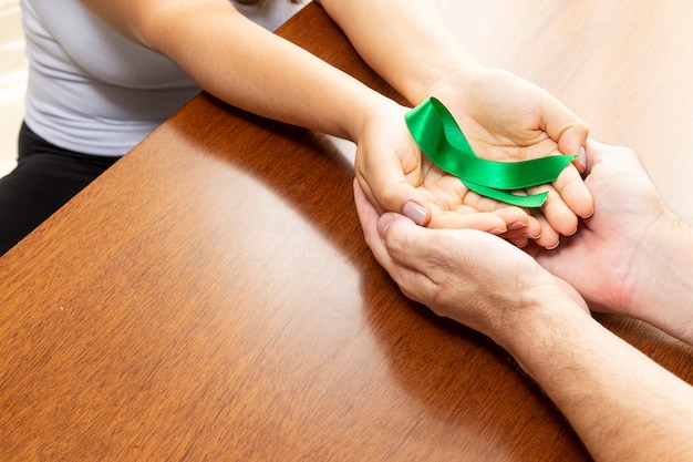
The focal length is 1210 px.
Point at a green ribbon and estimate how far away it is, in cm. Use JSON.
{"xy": [473, 166], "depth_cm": 86.9}
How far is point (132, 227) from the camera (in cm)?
84.4
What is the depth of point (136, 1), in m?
0.947
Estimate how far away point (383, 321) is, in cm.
80.6
